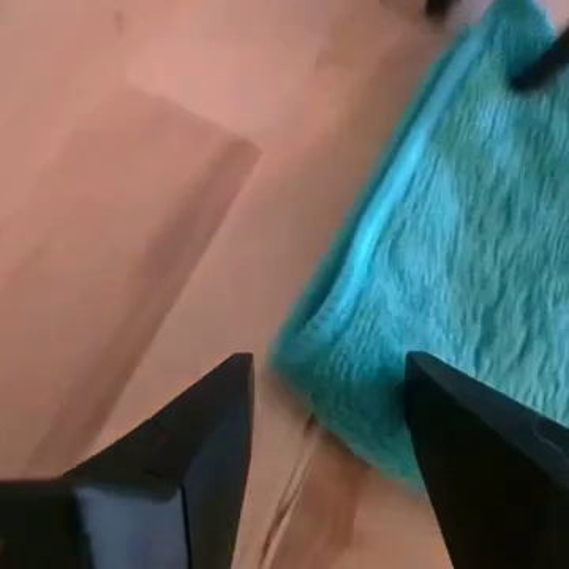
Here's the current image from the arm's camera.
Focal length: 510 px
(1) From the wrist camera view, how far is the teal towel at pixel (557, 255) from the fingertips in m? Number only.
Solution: 0.078
